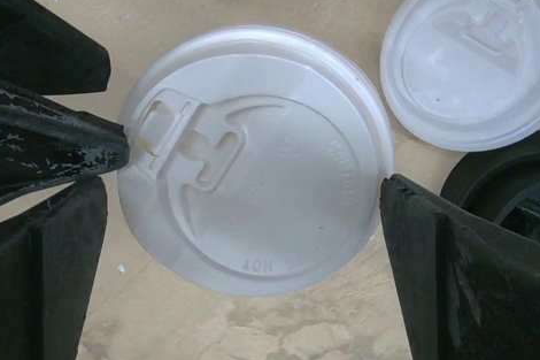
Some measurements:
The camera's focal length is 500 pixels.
The white lid at (254, 117) less wide than 2 inches?
[a] No
[b] Yes
a
What's the range from the camera to the black lid at (538, 186)?
[a] 8.9 inches
[b] 1.1 inches
[c] 4.4 inches
[d] 2.2 inches
a
Need depth of the white lid at (254, 117) from the camera.
[a] 8.0 inches
[b] 5.6 inches
[c] 11.2 inches
b
